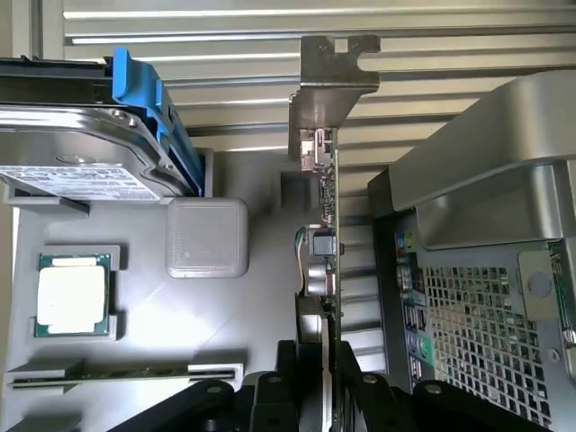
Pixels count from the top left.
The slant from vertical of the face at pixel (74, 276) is 89 degrees.
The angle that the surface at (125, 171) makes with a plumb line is 1 degree.
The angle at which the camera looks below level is 78 degrees.
